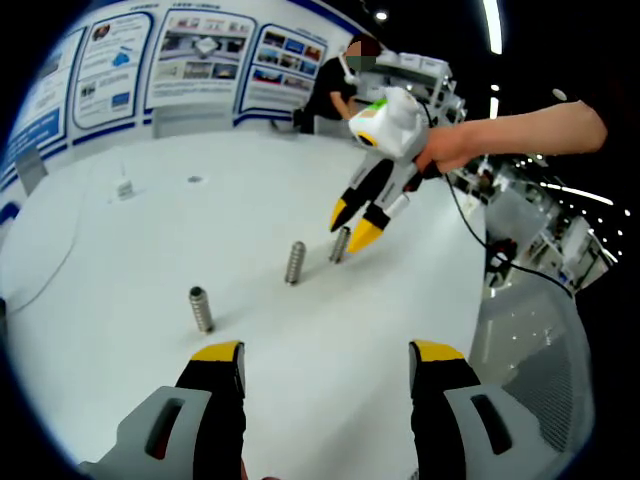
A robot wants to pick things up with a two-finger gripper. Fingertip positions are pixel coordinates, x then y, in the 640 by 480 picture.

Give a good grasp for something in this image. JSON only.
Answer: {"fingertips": [[267, 263], [320, 266]]}

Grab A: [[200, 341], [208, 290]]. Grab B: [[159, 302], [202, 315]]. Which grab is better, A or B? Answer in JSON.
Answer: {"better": "A", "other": "finger_hits_object"}

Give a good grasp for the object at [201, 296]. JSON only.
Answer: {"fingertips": [[183, 319], [222, 308]]}

